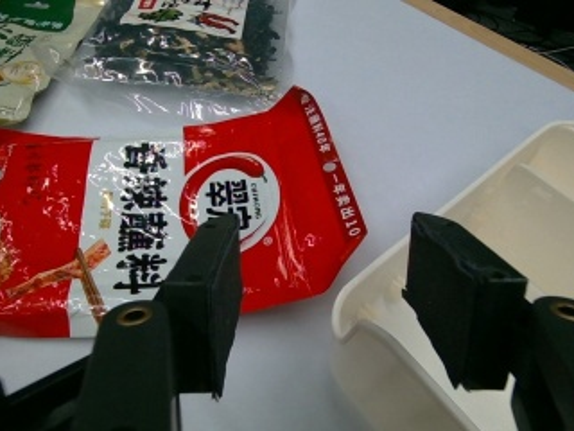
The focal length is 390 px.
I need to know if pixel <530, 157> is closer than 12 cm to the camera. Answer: No
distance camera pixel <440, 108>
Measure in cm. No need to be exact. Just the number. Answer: 33
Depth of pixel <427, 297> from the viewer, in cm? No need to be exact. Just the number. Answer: 9
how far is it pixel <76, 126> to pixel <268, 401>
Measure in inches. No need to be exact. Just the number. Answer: 9
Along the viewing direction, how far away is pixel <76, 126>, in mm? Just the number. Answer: 286
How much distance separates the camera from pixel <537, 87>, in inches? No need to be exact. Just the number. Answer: 14
